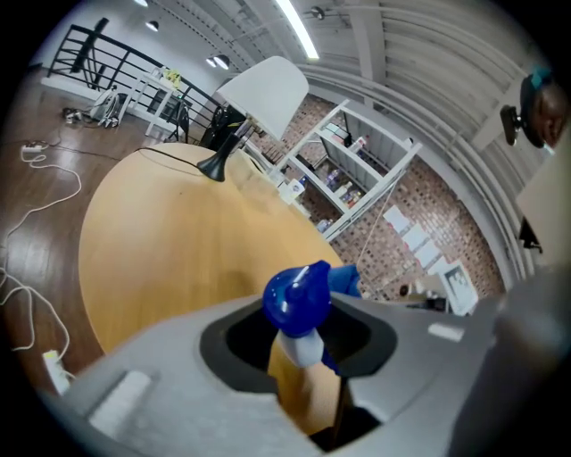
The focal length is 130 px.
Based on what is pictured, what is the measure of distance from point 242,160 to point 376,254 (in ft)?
5.519

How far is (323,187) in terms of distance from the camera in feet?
3.975

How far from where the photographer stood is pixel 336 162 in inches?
67.86

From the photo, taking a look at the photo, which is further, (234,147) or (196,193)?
(234,147)

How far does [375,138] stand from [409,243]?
1270mm

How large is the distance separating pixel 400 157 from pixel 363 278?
4.739 feet

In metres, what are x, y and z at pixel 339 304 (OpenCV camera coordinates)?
(0.028, 0.047, 0.071)

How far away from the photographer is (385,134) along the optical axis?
95.4 cm

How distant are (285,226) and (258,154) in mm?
1670

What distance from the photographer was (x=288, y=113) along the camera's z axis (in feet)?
0.964

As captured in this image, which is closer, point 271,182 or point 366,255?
point 271,182

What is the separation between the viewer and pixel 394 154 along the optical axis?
1.121 m

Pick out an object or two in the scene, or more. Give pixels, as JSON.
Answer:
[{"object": "white lamp", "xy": [262, 90]}]

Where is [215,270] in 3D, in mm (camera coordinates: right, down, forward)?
(-110, 64, 172)

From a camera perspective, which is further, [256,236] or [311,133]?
[311,133]

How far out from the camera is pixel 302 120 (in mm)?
2096

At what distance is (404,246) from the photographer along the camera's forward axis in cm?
132.4

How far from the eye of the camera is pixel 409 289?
14.4cm
